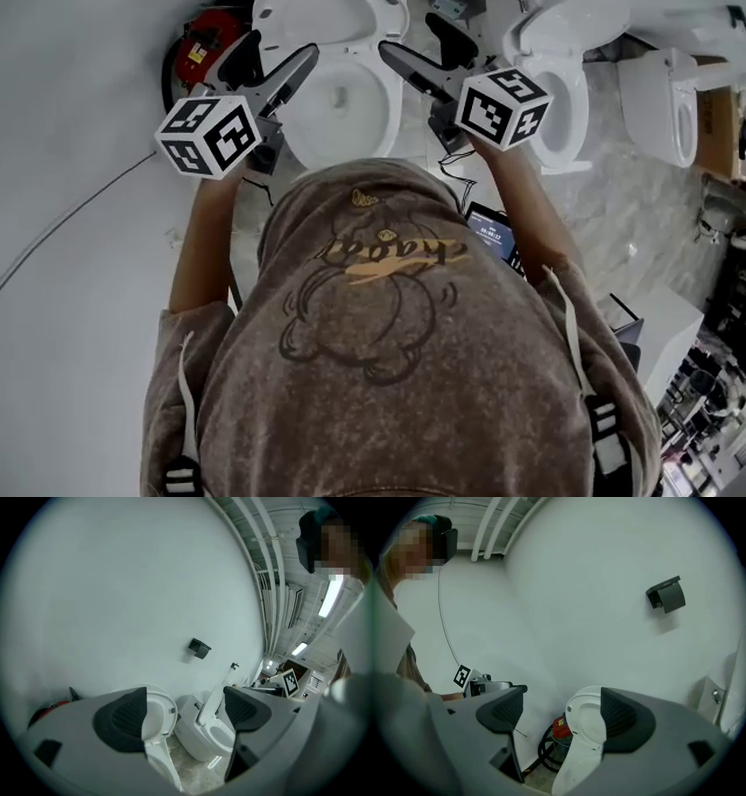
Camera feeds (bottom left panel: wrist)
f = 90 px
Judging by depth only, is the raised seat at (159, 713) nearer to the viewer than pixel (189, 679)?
Yes
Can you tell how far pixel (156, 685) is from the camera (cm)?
70.3
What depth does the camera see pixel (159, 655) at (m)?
0.633
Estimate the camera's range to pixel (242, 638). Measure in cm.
137.7
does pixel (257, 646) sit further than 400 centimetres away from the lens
No
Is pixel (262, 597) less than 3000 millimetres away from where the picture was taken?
Yes
